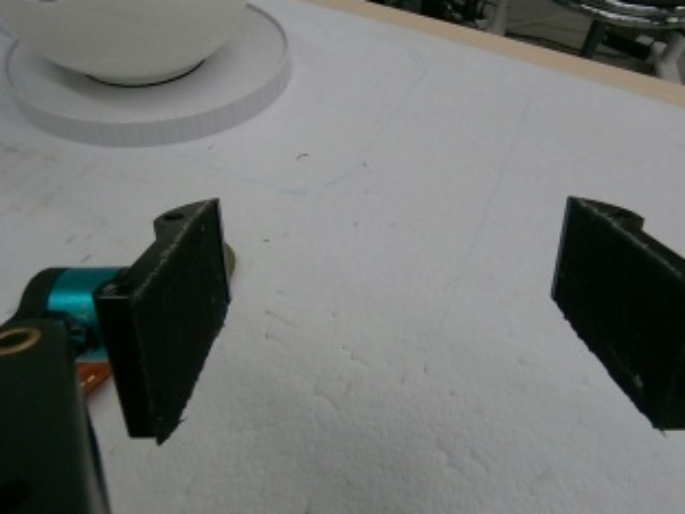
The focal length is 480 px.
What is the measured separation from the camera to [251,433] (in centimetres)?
16.0

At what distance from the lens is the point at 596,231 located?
96 millimetres

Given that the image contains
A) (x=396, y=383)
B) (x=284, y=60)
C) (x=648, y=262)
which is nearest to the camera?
(x=648, y=262)

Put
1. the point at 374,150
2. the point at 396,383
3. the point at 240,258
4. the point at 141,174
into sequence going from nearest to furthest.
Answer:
the point at 396,383 → the point at 240,258 → the point at 141,174 → the point at 374,150

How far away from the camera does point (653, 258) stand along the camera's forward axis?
81mm

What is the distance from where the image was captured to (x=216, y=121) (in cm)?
26.4

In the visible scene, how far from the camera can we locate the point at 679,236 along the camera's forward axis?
0.23 meters

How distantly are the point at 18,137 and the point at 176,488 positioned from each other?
8.34 inches

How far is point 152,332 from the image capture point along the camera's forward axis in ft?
0.26

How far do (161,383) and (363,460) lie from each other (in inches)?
3.76

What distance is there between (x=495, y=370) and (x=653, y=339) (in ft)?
0.34

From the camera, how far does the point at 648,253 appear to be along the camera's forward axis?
0.269ft

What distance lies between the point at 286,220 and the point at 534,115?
17.6 cm

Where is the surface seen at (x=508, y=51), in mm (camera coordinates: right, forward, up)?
(126, 358, 156)

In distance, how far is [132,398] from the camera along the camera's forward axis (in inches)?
3.02

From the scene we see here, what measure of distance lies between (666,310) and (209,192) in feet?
0.66

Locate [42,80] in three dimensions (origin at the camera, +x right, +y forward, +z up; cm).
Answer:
(-16.8, 26.8, 9.9)

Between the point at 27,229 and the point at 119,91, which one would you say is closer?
the point at 27,229

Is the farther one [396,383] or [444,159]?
[444,159]

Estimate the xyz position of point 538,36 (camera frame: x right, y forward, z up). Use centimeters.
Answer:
(75.6, 180.3, 84.9)

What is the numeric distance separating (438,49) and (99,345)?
328 millimetres

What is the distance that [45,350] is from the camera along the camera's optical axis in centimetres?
6.6
